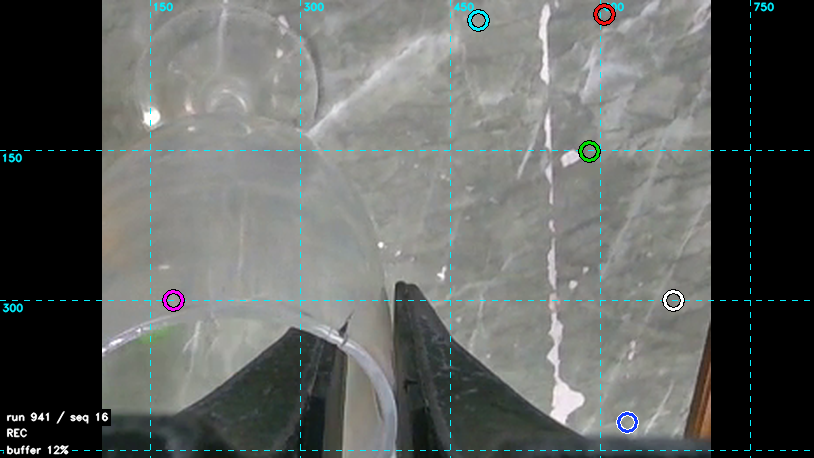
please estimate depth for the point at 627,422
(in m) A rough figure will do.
0.35 meters

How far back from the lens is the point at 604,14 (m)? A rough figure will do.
0.27 meters

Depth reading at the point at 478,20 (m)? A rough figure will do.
0.26 meters

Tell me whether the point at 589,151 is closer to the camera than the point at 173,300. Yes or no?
No

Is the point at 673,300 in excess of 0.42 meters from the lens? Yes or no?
No

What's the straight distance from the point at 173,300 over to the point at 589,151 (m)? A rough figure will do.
0.22 meters

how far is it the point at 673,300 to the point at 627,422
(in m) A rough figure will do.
0.07 meters

